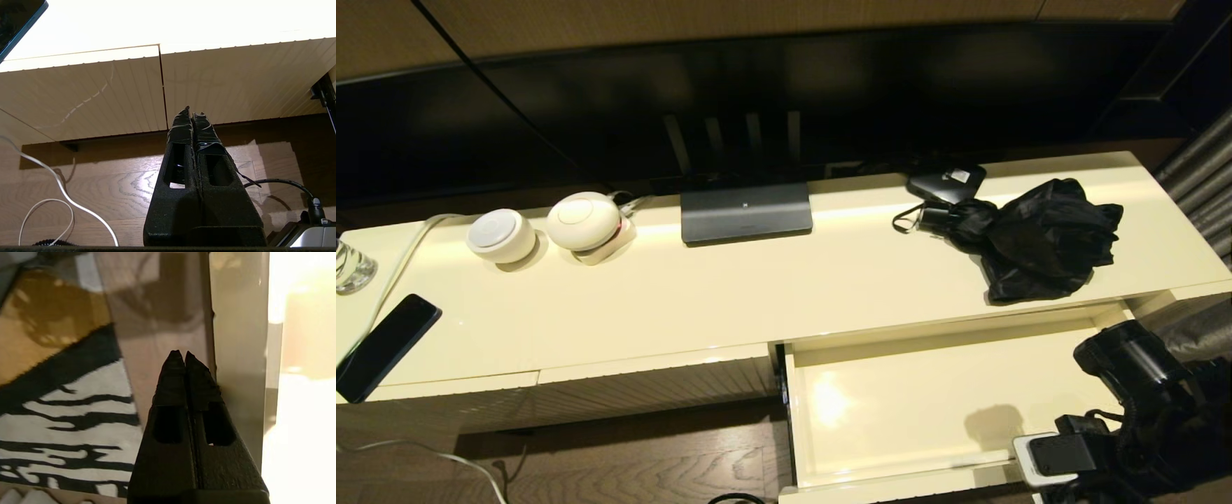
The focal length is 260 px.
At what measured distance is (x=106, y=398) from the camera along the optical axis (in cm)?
68.1

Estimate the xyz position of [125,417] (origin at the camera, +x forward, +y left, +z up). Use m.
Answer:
(0.697, 0.115, -0.104)

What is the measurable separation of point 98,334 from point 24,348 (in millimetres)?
232

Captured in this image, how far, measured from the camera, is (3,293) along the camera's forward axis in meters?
0.345

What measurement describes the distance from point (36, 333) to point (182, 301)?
0.379 meters

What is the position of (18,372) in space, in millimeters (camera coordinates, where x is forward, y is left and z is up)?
(720, 423, 16)

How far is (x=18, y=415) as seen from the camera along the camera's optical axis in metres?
0.812

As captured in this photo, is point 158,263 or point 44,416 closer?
point 158,263

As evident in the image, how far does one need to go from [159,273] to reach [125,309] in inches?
4.10

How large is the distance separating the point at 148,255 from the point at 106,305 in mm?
140

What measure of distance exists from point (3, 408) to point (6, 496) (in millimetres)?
440

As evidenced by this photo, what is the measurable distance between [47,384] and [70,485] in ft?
1.409

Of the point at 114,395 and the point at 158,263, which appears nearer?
the point at 158,263

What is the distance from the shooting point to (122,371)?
627 millimetres

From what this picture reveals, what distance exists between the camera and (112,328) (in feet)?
1.898

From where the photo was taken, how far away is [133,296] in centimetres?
52.7

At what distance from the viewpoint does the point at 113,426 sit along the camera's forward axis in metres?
0.726

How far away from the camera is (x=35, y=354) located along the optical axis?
2.200ft

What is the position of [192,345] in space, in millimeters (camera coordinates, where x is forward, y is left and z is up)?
(553, -50, 69)

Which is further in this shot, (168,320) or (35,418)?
(35,418)

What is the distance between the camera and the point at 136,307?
53.6 centimetres
